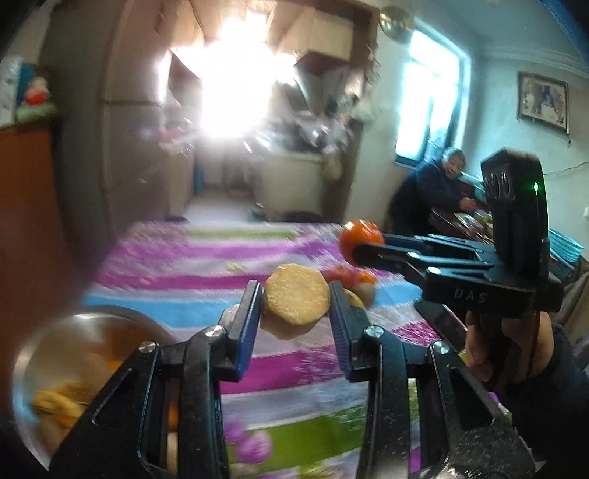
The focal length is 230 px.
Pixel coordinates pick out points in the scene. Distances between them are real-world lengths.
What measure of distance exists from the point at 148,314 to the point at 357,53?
6.930ft

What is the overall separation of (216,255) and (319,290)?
469 millimetres

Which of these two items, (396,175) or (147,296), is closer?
(147,296)

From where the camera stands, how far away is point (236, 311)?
91 millimetres

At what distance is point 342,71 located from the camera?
5.631 ft

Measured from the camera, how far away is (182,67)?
6.725 feet

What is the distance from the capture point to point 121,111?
0.651 metres

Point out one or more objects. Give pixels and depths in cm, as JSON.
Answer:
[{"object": "tangerine", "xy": [360, 241], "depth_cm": 14.5}, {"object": "person", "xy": [431, 192], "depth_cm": 142.3}, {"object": "striped tablecloth", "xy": [177, 265], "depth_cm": 47.4}]

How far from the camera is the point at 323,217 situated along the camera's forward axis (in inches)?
83.07

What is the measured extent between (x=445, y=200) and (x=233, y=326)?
172.2 centimetres

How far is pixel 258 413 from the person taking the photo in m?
0.227

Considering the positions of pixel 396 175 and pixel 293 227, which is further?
pixel 396 175

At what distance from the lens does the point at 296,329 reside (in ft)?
0.336

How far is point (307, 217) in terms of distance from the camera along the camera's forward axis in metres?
2.037

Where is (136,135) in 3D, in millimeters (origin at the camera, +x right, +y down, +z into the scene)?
(-748, -483, 839)

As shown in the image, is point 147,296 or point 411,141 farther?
point 411,141

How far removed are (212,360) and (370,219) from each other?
6.784 feet

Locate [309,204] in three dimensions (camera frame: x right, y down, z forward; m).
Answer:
(0.182, -0.281, 2.060)
